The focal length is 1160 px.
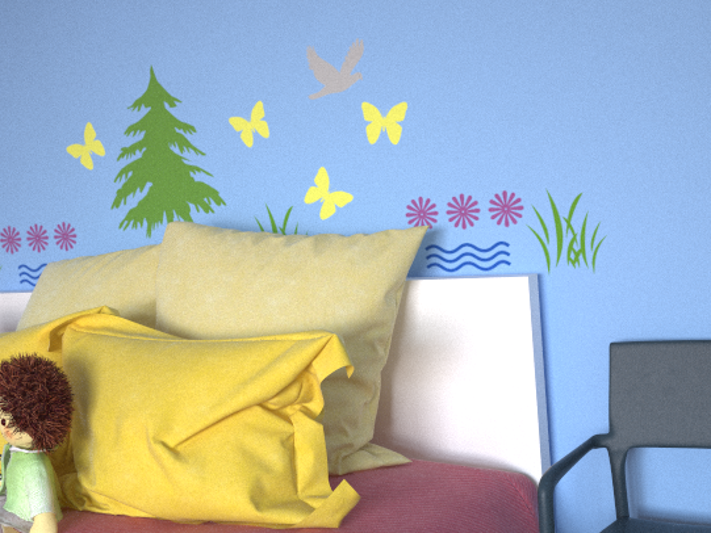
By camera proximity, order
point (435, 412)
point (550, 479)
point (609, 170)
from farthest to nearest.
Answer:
point (435, 412) → point (609, 170) → point (550, 479)

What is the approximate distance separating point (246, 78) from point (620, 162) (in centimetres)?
90

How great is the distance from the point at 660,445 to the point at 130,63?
1535 mm

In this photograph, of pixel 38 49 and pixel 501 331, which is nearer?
pixel 501 331

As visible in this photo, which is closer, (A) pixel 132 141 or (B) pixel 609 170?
(B) pixel 609 170

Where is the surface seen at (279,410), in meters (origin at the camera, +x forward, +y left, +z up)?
(2.04, 0.13, -0.25)

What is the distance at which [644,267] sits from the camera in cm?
227

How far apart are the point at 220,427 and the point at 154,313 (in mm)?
596

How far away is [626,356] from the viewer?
7.34 feet

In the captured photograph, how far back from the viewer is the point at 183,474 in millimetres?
1938

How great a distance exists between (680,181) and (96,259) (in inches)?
51.3

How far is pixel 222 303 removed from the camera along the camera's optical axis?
2.33 m

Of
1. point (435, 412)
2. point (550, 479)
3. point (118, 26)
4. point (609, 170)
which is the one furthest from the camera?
point (118, 26)

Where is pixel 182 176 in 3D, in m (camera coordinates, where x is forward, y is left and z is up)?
(2.80, 0.41, 0.21)

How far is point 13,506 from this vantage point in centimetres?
201

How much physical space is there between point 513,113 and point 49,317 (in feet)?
3.63

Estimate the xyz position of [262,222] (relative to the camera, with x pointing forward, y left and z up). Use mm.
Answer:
(2703, 216, 101)

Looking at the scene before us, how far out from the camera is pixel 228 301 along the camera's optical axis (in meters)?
2.32

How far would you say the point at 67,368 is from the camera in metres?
2.21

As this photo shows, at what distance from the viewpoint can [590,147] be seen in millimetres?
2299

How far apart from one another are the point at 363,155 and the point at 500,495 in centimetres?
80

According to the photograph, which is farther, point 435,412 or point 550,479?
point 435,412

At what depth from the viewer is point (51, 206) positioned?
9.89 ft
